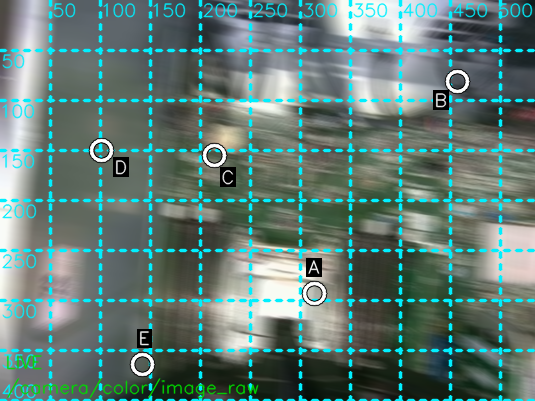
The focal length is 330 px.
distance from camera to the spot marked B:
22.6 cm
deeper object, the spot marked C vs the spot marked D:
The spot marked C
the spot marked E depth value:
23.3 cm
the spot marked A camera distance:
23.2 cm
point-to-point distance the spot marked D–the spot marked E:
16.3 cm
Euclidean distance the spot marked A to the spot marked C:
12.1 cm
